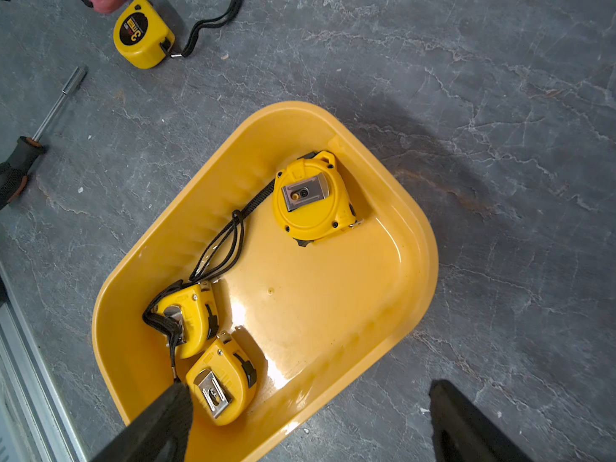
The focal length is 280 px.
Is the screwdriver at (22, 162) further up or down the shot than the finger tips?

up

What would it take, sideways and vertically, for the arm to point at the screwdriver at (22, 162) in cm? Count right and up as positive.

(-34.3, 1.9)

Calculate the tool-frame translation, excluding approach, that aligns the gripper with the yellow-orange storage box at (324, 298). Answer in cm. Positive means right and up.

(1.2, -5.3)

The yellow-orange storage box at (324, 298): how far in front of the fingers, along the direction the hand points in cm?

12.8

